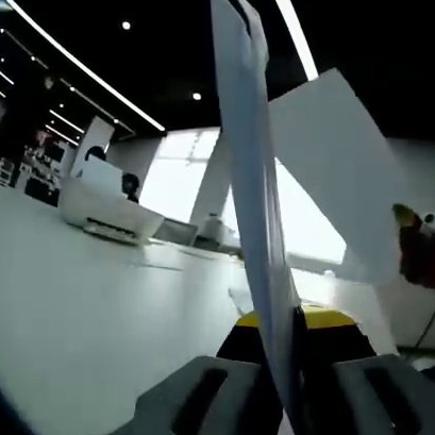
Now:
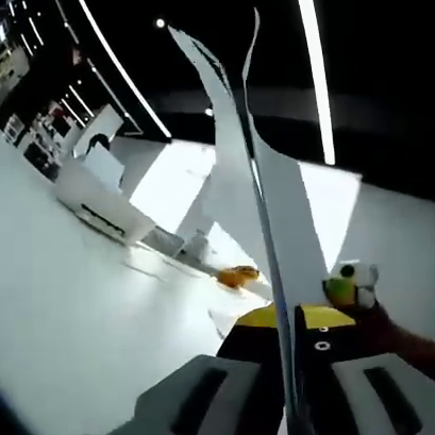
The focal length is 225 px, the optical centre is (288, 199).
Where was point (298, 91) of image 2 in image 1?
[283, 59]
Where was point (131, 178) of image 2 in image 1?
[134, 180]
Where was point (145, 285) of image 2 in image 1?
[162, 278]
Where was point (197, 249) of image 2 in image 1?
[213, 232]
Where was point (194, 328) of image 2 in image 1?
[214, 310]
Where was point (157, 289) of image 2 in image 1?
[176, 279]
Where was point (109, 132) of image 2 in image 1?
[102, 142]
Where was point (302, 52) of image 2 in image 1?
[276, 18]
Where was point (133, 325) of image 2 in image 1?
[152, 320]
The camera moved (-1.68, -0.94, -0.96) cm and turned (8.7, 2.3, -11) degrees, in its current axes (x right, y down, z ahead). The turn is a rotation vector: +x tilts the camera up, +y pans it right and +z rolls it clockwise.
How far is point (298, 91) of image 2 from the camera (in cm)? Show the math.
In image 1: (283, 59)
Lens distortion: too large to triangulate
Depth by eye: about 251.4 cm
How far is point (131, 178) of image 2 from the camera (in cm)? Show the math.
In image 1: (134, 180)
Lens distortion: too large to triangulate
Depth by eye: about 412.3 cm
